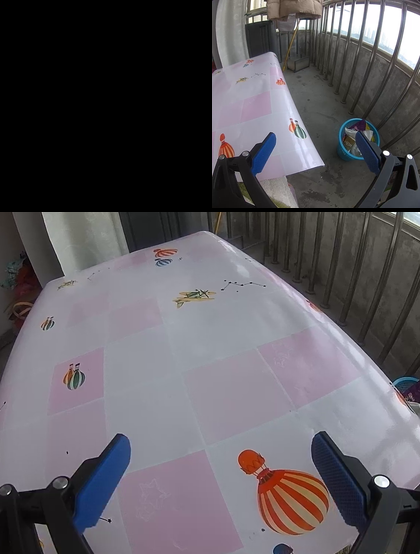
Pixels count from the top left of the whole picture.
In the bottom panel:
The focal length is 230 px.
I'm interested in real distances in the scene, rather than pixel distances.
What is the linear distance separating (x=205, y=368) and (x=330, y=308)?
108.3 cm

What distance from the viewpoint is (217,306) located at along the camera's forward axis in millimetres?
334

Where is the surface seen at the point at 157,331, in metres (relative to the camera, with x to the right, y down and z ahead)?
(-0.076, -0.074, 0.316)

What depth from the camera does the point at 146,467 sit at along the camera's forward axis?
0.199 metres

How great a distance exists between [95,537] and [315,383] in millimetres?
276

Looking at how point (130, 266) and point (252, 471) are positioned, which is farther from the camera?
point (130, 266)

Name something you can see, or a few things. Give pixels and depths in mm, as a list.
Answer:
- table [154, 375]: 267 mm

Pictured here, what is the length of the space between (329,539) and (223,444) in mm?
133

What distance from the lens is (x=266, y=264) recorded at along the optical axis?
143.4cm

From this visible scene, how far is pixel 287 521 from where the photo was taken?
0.154 metres

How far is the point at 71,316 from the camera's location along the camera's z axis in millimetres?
386

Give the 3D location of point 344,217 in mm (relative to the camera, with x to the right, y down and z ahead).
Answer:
(581, -725, 659)

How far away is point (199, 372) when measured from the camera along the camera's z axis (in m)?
0.261

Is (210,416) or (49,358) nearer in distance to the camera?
(210,416)

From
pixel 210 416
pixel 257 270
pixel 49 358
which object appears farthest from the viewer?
pixel 257 270

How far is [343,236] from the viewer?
0.763 metres

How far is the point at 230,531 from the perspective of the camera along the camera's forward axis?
0.156m

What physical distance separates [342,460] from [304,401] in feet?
0.486
